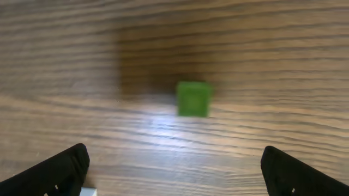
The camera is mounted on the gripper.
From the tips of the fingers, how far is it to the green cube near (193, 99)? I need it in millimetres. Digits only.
58

